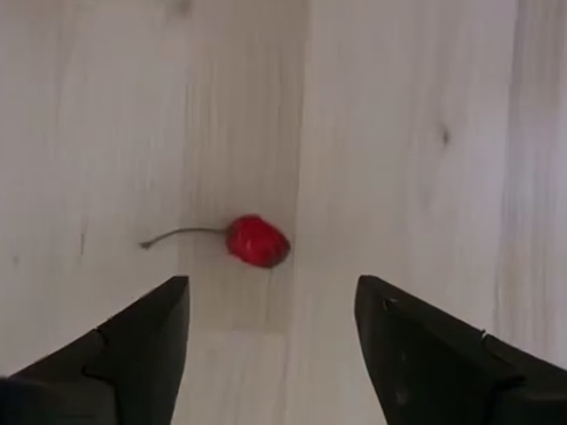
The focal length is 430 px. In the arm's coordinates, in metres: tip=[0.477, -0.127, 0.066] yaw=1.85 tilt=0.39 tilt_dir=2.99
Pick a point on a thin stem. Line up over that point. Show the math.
Thin stem: at (193, 230)
Where the gripper would land: (219, 271)
Gap right in the picture ≈ -0.011 m
Gap up in the picture ≈ 0.017 m
Picture right, in the arm's axes = (cos(yaw), sin(yaw)) = (cos(1.85), sin(1.85)) = (-0.276, 0.961)
Picture up, in the arm's axes = (-sin(yaw), cos(yaw)) = (-0.961, -0.276)
Move = gap right × picture right + gap up × picture up = -0.011 × (-0.276, 0.961) + 0.017 × (-0.961, -0.276) = (-0.013, -0.015) m
Goal = tip + move = (0.477, -0.127) + (-0.013, -0.015) = (0.464, -0.142) m
Length of the move = √((-0.013)² + (-0.015)²) = 0.01985 m
Lined up before the move (within 0.02 m)? 0.01985 < 0.02, so yes
